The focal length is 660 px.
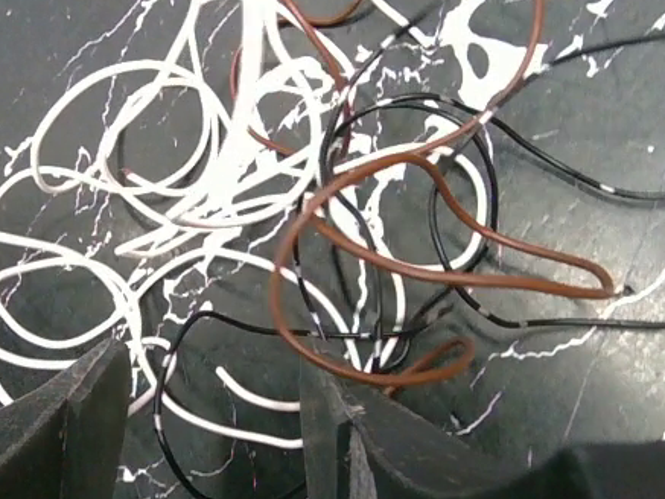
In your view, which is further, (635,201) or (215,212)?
(215,212)

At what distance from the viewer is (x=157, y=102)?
19.7 centimetres

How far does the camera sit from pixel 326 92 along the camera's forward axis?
181mm

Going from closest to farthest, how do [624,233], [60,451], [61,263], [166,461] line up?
[60,451]
[624,233]
[166,461]
[61,263]

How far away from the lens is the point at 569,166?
0.522 feet

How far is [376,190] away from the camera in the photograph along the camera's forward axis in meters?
0.172

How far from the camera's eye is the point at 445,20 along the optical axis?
17.5cm

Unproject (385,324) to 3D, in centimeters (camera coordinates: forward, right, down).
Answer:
(16.4, 1.2, 1.9)

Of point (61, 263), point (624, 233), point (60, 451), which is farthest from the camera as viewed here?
point (61, 263)

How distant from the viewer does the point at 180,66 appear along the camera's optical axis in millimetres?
197

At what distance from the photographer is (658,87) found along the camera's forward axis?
15.7 centimetres

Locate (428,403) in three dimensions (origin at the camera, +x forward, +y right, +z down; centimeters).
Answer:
(15.8, 2.2, 3.6)

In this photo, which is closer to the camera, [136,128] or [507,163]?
[507,163]

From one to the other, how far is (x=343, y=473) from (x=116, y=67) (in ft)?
0.535

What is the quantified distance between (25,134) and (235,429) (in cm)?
12.3

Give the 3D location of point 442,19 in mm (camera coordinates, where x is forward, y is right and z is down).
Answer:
(175, 27, -58)

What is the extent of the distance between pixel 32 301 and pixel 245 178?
3.16 inches

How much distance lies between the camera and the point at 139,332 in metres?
0.183

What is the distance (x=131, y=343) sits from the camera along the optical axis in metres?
0.184

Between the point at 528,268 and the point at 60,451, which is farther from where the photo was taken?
the point at 528,268

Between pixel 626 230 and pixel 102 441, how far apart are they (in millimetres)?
119

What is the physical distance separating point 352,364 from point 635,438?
6.2 cm
